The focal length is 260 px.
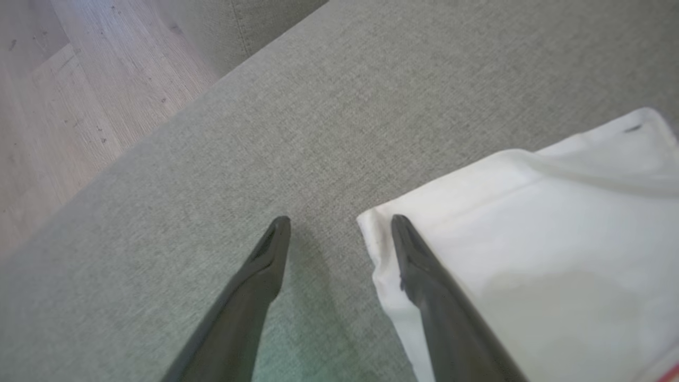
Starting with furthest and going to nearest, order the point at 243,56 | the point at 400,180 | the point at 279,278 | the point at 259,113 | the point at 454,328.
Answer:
1. the point at 243,56
2. the point at 259,113
3. the point at 400,180
4. the point at 279,278
5. the point at 454,328

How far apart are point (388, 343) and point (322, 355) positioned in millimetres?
25

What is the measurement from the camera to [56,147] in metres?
0.568

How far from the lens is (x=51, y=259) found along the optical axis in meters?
0.133

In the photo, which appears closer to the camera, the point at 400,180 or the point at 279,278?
the point at 279,278

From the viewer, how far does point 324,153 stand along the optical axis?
0.388 feet

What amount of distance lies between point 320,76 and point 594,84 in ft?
0.416

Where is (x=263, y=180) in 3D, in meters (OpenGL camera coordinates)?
(-0.035, 0.010, -0.119)

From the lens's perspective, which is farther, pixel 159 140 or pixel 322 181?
pixel 159 140

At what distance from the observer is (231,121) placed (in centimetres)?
13.5

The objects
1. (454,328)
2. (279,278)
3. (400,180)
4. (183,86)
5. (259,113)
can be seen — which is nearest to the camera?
(454,328)

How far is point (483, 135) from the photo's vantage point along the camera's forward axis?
11.0 cm

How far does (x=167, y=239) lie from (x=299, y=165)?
2.80 inches

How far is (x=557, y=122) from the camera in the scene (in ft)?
0.352

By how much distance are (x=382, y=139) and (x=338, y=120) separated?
0.077 feet

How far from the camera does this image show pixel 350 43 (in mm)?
136

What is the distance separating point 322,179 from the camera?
0.115 meters

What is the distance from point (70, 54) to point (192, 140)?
847mm

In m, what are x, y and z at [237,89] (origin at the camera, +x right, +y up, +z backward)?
(-0.056, 0.062, -0.141)

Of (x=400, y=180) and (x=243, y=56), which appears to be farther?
(x=243, y=56)

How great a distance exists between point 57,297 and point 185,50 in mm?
654

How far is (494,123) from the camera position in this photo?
11.1cm

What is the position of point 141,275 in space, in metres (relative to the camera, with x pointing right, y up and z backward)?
(-0.091, -0.034, -0.116)
